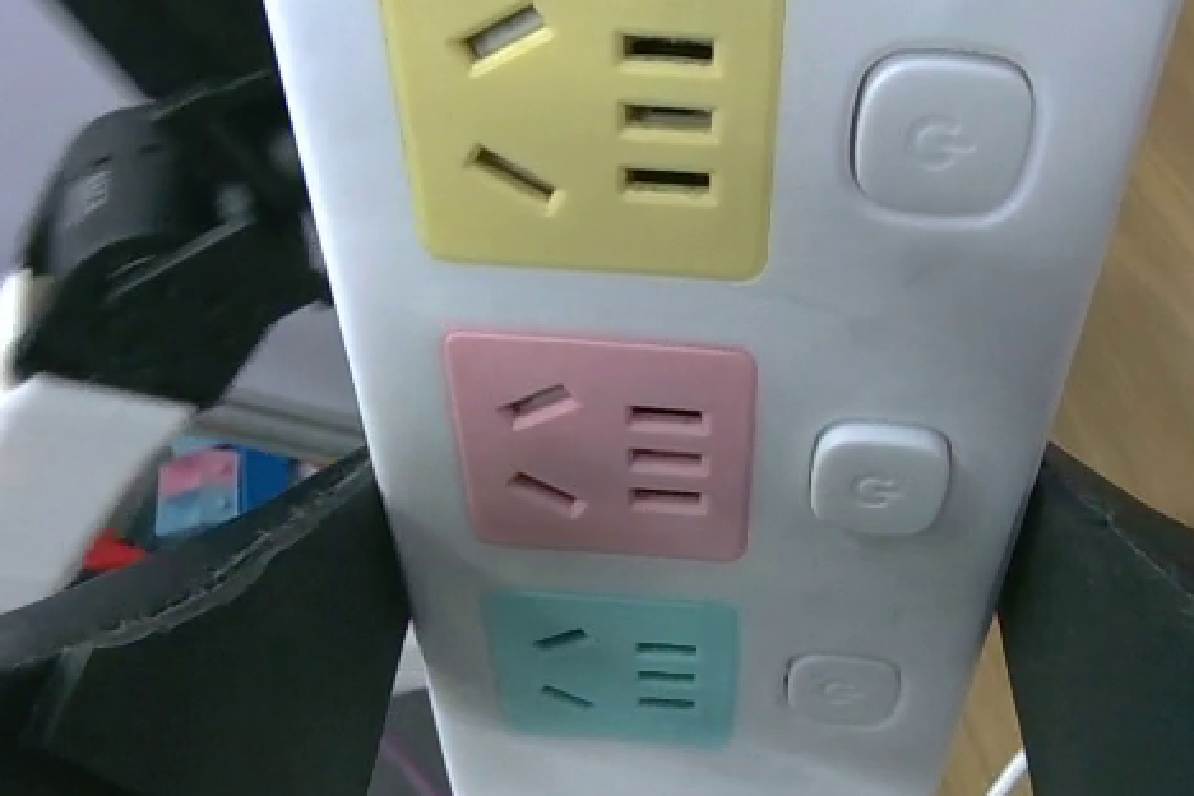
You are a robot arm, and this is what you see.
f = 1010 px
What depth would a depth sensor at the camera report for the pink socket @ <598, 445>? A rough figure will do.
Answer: 11 cm
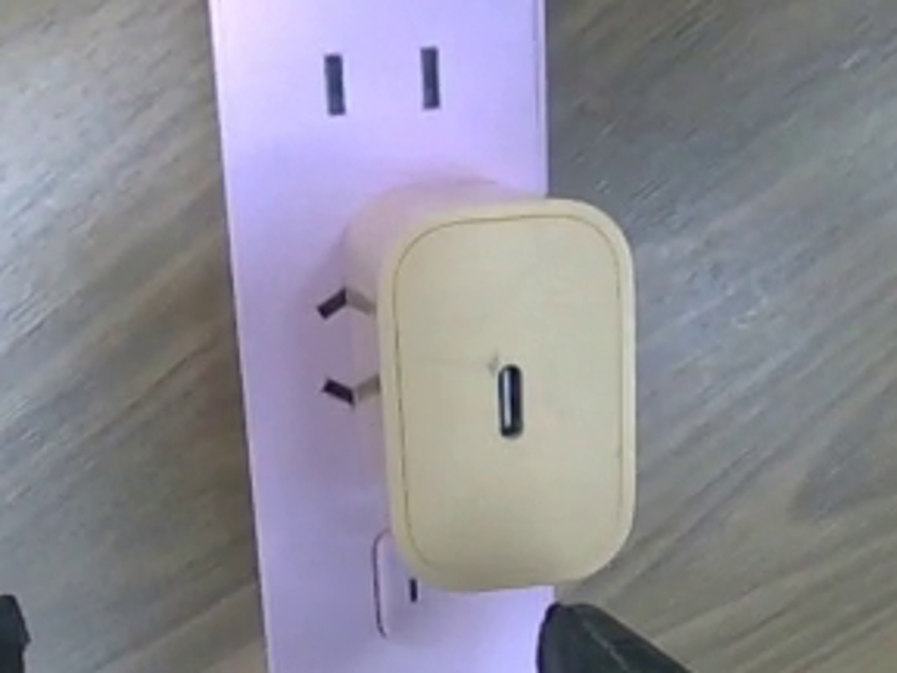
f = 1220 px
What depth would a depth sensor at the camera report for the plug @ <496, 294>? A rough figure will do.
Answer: 13 cm
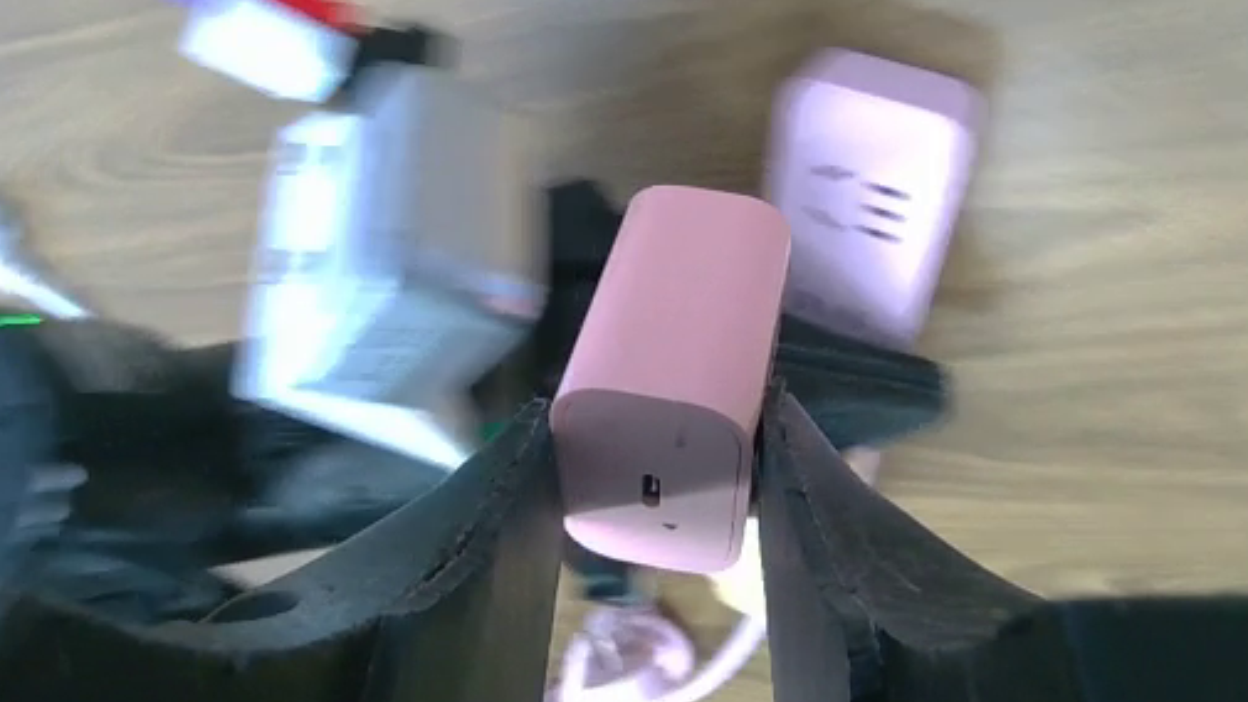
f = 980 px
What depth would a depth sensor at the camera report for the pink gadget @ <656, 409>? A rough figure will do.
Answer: 12 cm
